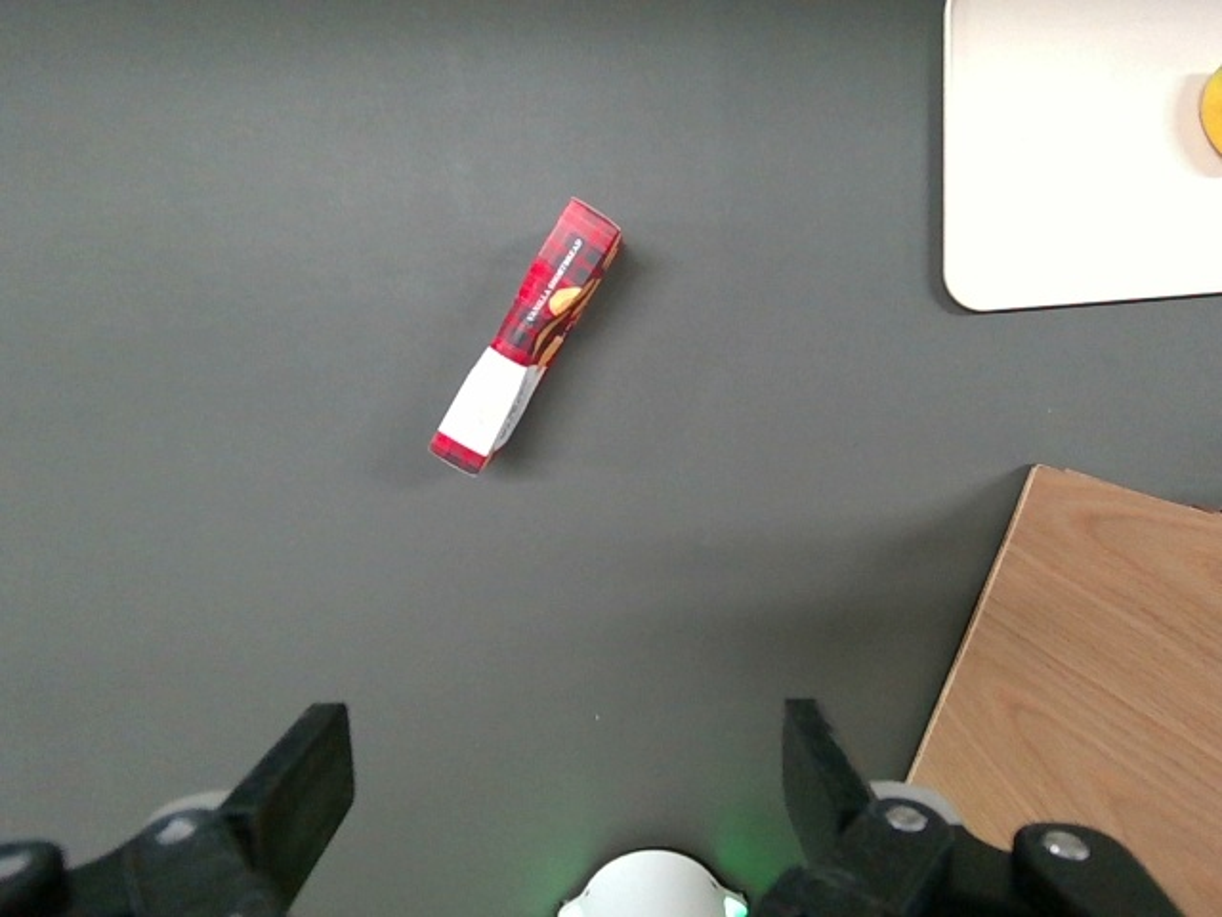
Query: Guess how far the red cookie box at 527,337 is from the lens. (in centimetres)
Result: 52.5 centimetres
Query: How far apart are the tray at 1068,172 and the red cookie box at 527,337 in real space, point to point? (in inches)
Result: 18.3 inches
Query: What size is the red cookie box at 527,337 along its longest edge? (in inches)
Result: 8.3 inches
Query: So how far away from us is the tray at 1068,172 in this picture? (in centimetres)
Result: 60.3 centimetres
